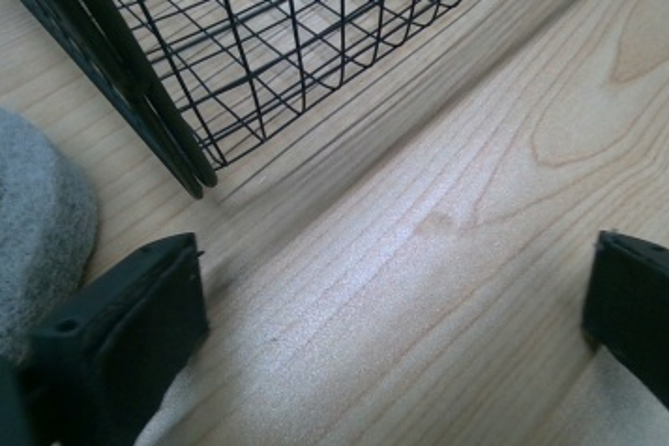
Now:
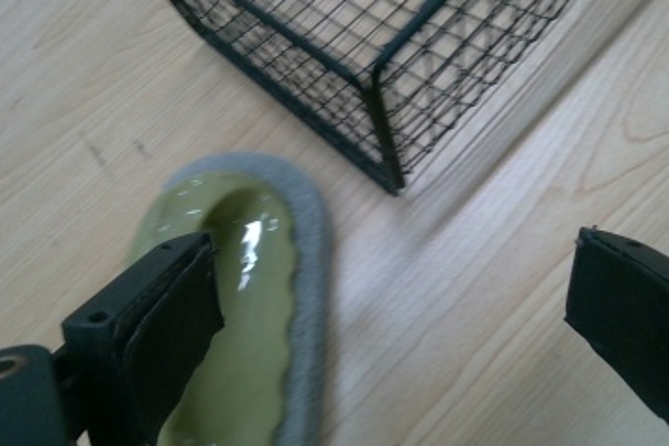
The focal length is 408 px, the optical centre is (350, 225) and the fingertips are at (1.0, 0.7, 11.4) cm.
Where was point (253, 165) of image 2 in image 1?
out of view
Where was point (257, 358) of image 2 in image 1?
out of view
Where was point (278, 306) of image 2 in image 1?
out of view
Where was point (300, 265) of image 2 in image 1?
out of view
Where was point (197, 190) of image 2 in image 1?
out of view
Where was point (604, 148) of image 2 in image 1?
[506, 170]
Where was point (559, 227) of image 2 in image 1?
[441, 270]
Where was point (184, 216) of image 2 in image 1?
out of view
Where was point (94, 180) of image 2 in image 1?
out of view
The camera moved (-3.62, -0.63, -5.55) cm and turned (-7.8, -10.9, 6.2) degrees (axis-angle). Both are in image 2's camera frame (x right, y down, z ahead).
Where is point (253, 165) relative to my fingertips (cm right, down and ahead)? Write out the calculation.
In image 1: out of view, so can't triangulate
Estimated depth ≈ 16.3 cm
Right of the camera = (x - centre x) * depth / focal length = (253 - 350) * 16.3 / 408 = -3.9 cm
Down from the camera = (y - centre y) * depth / focal length = (165 - 225) * 16.3 / 408 = -2.4 cm
Offset = (right, down, depth) - fingertips = (-3.9, -2.4, 16.3) - (1.0, 0.7, 11.4) = (-4.9, -3.1, 4.9) cm
Would closing now pinch that exact spot? no
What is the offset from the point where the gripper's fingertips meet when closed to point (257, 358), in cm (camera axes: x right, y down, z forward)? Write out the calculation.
In image 1: out of view, so can't triangulate
Estimated depth ≈ 13.4 cm
Right of the camera = (x - centre x) * depth / focal length = (257 - 350) * 13.4 / 408 = -3.1 cm
Down from the camera = (y - centre y) * depth / focal length = (358 - 225) * 13.4 / 408 = 4.4 cm
Offset = (right, down, depth) - fingertips = (-3.1, 4.4, 13.4) - (1.0, 0.7, 11.4) = (-4.1, 3.7, 2.0) cm
Would closing now pinch that exact spot? no
